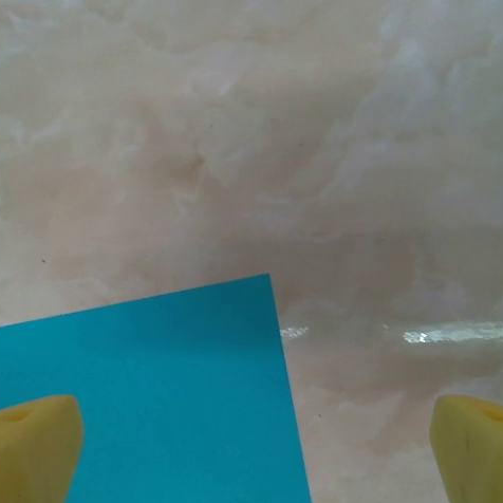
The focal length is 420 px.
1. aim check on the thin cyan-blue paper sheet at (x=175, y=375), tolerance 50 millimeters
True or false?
True.
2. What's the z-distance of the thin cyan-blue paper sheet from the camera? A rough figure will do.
~145 millimeters.
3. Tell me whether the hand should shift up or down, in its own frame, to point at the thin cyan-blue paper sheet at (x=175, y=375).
Down.
